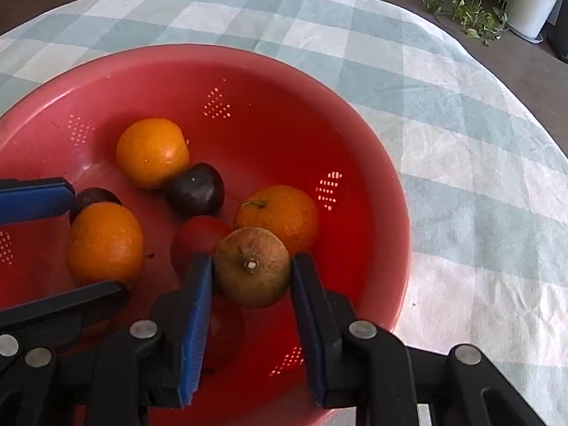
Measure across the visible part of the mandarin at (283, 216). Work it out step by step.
True size ≈ 3.5 cm
Endpoints: (246, 199), (318, 232)
Size in the image = √((318 − 246)² + (232 − 199)²) = 79 px
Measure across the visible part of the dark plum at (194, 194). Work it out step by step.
True size ≈ 2.9 cm
Endpoints: (169, 206), (222, 181)
Size in the image = √((222 − 169)² + (206 − 181)²) = 59 px
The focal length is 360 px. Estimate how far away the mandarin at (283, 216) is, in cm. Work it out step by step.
Distance from the camera = focal length × true size ÷ size in the image = 360 × 3.5 ÷ 79 = 15.9 cm
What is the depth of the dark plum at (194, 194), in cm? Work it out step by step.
Distance from the camera = focal length × true size ÷ size in the image = 360 × 2.9 ÷ 59 = 17.7 cm
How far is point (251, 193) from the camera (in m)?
0.191
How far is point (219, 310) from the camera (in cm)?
12.9
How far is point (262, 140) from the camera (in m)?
0.190
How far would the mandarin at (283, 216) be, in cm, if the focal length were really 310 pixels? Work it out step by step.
Distance from the camera = focal length × true size ÷ size in the image = 310 × 3.5 ÷ 79 = 13.7 cm
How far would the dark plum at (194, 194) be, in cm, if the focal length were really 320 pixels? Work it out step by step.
Distance from the camera = focal length × true size ÷ size in the image = 320 × 2.9 ÷ 59 = 15.7 cm
